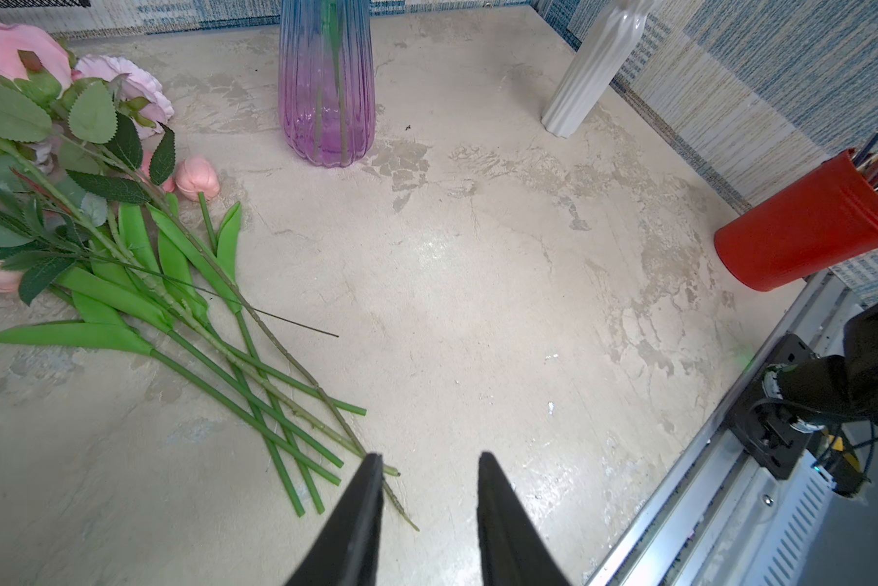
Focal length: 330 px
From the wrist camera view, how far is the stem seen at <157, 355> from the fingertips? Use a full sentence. The stem seen at <157, 355> sits 26.6 centimeters from the gripper's fingertips.
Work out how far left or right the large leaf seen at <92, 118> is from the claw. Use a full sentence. Laterally, the large leaf seen at <92, 118> lies away from the gripper tips by 27.3 centimeters to the left.
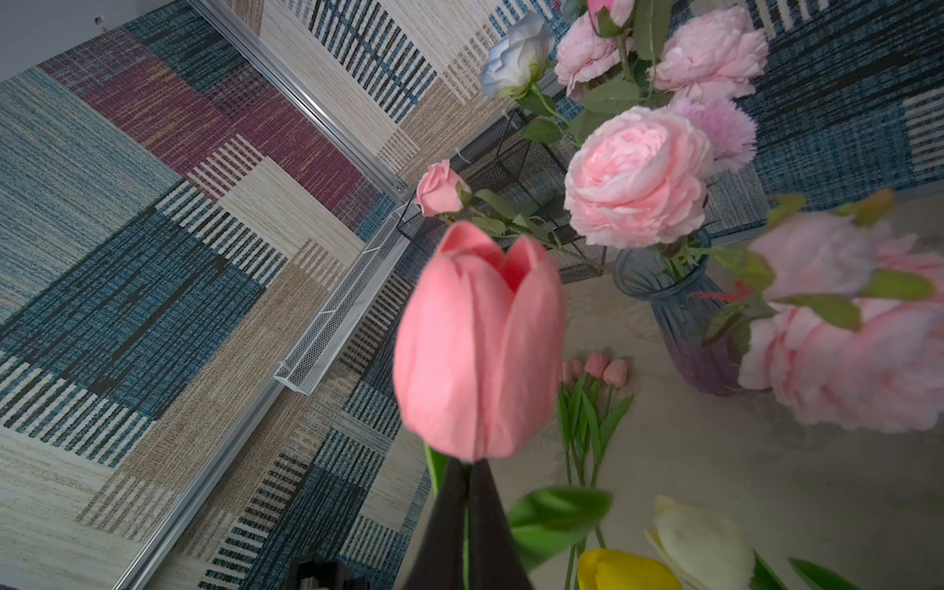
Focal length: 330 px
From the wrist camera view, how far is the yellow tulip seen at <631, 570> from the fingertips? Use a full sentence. The yellow tulip seen at <631, 570> sits 11.9 centimeters from the gripper's fingertips.
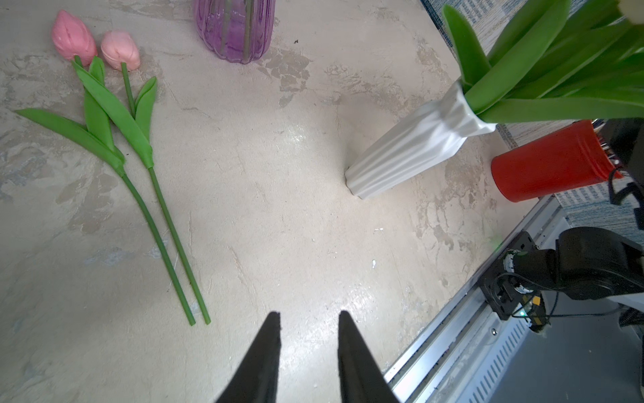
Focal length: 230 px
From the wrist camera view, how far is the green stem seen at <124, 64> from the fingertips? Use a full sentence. The green stem seen at <124, 64> sits 33.0 centimeters from the gripper's fingertips.
